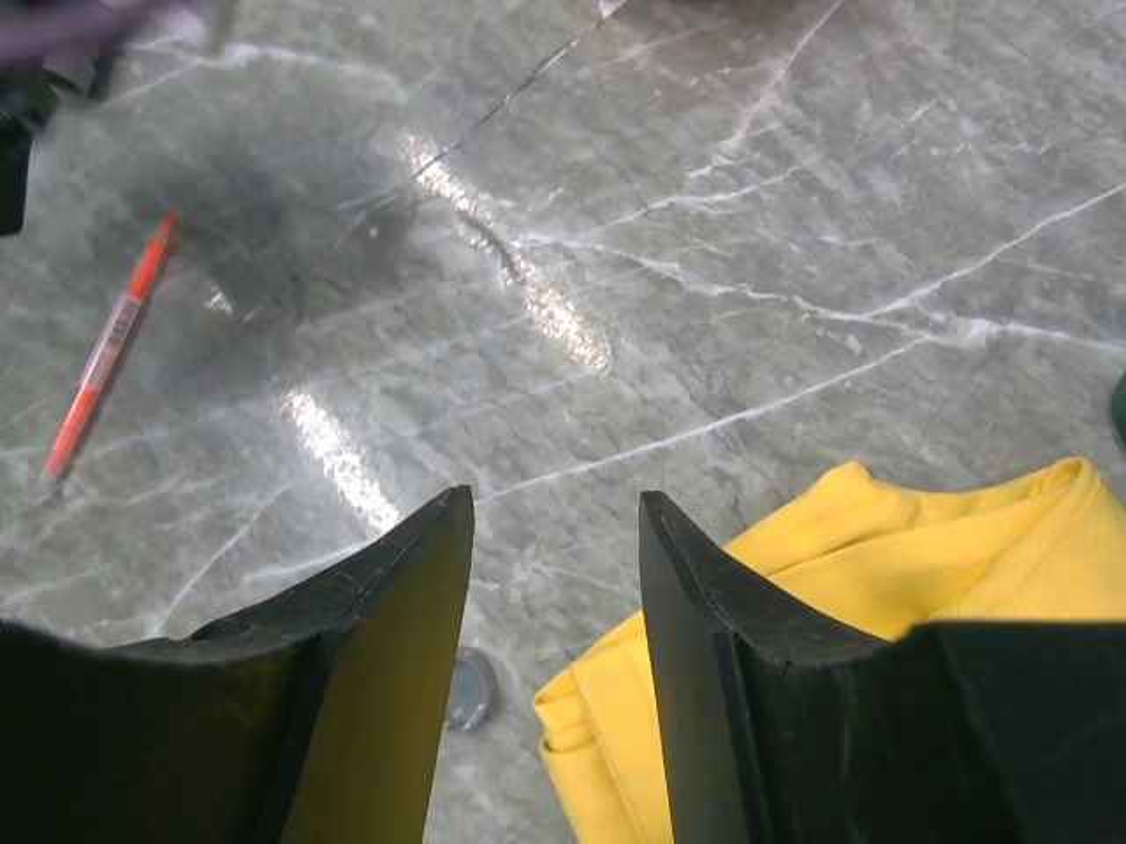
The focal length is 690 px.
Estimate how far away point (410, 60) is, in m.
0.342
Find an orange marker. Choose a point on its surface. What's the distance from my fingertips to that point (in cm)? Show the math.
Where the fingertips would meet: pixel (551, 504), depth ~ 14.9 cm
Orange marker: pixel (115, 333), depth ~ 33.6 cm
Ahead = object depth - fingertip depth = 33.6 - 14.9 = 18.7 cm
Right of the fingertips ~ -22.1 cm
Down from the fingertips ~ -6.0 cm
Straight-line distance = sqrt(ahead**2 + right**2 + down**2) = sqrt(18.7**2 + (-22.1)**2 + (-6.0)**2) = 29.6 cm
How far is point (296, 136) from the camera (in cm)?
34.2
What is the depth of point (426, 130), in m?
0.337
